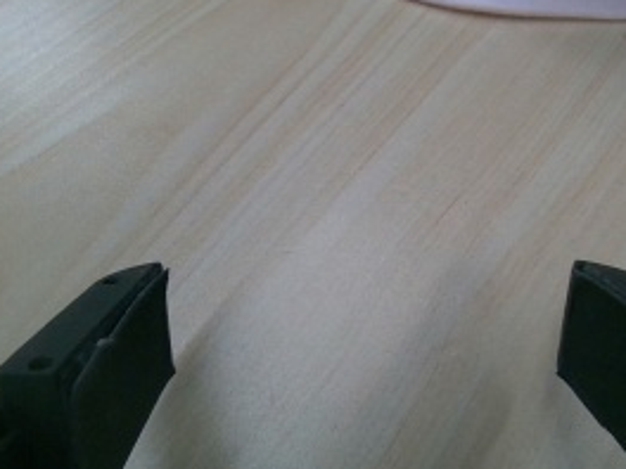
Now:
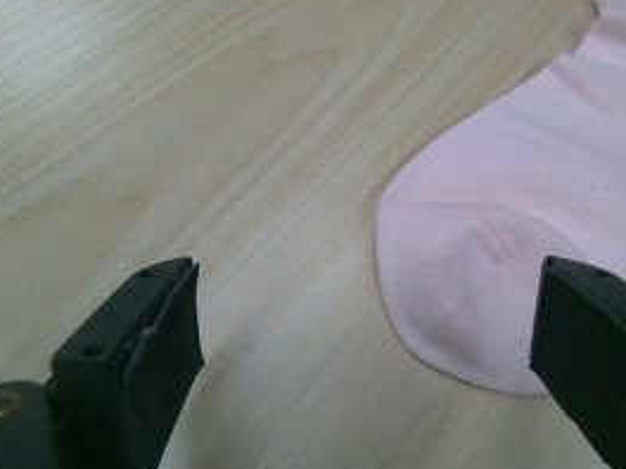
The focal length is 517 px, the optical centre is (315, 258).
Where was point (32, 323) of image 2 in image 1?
[75, 243]
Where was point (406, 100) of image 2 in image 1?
[422, 22]
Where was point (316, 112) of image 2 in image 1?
[334, 38]
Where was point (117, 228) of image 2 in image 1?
[150, 153]
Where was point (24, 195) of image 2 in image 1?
[58, 130]
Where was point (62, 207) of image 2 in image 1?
[95, 138]
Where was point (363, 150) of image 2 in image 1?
[384, 69]
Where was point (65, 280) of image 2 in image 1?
[104, 203]
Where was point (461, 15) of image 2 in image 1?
out of view
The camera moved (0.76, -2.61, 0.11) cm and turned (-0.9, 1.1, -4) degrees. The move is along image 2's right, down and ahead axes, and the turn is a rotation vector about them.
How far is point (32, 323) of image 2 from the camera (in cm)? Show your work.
Same point in image 1: (75, 243)
Lens distortion: small
Corrected for the turn = (75, 243) rotated by (0.9, -1.1, 4) degrees = (65, 217)
Parallax in y = 217 - 323 = -106 px
Pixels from centre = 217 - 258 = -41 px
Depth = (focal length · move down - pixels from centre · move ahead) / parallax = (517 · (-2.61) - (-41) · 0.11) / (-106) = (-1349.37 - (-4.51)) / (-106) = -1344.86 / (-106) = 12.7 cm
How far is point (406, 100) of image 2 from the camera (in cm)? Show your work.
Same point in image 1: (422, 22)
Lens distortion: small
Corrected for the turn = (422, 22) rotated by (0.9, -1.1, 4) degrees = (429, 21)
Parallax in y = 21 - 100 = -79 px
Pixels from centre = 21 - 258 = -237 px
Depth = (focal length · move down - pixels from centre · move ahead) / parallax = (517 · (-2.61) - (-237) · 0.11) / (-79) = (-1349.37 - (-26.07)) / (-79) = -1323.3 / (-79) = 16.8 cm
